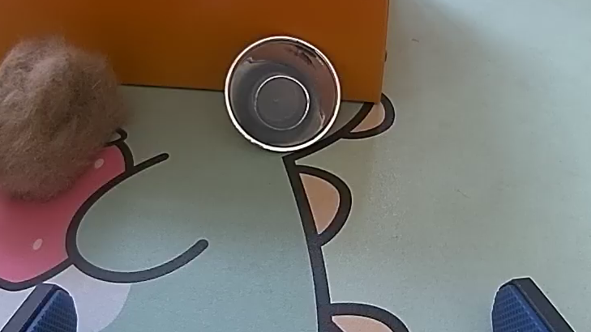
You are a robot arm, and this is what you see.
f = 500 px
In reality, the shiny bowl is four centimetres wide.
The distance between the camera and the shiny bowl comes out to seventeen centimetres.
